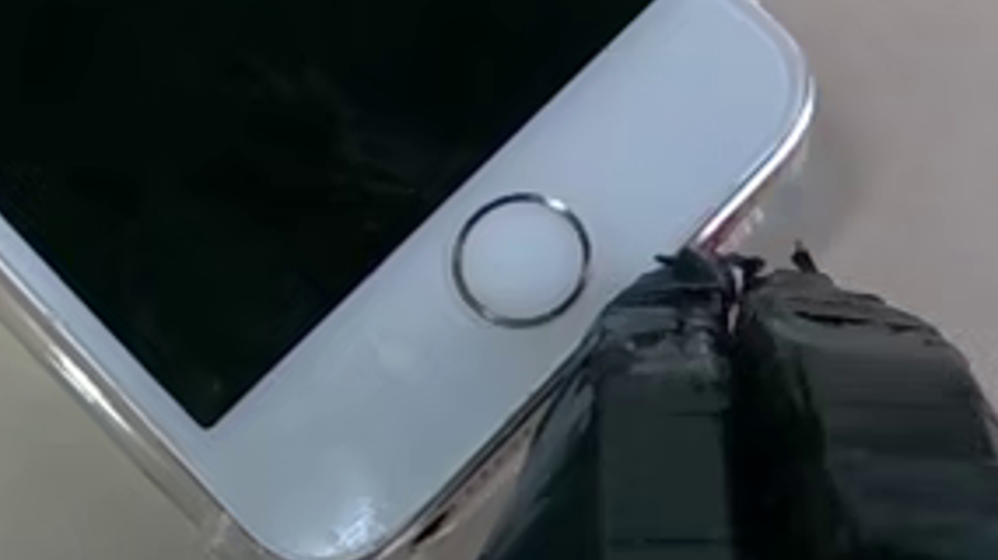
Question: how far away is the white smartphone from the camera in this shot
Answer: ~11.2 cm

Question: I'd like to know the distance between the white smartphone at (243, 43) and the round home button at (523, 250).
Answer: ~2.9 cm

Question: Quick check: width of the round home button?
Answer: ~1.0 cm

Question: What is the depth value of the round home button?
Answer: ~10.7 cm

